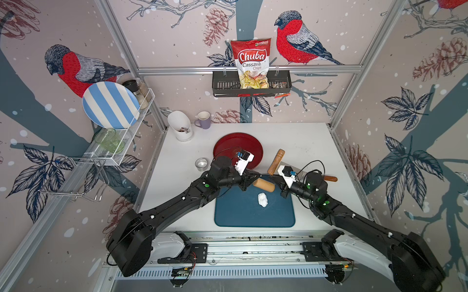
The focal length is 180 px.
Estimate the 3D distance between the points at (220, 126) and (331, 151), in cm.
74.0
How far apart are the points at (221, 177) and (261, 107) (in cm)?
71.6
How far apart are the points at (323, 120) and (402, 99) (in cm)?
52.9
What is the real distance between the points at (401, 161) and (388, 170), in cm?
8.3
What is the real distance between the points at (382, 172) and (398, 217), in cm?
20.0
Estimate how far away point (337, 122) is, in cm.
122.6
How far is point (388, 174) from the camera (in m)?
0.82
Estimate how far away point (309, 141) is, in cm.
114.6
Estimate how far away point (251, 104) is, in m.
1.18
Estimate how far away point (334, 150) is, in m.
1.11
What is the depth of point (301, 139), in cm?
116.8
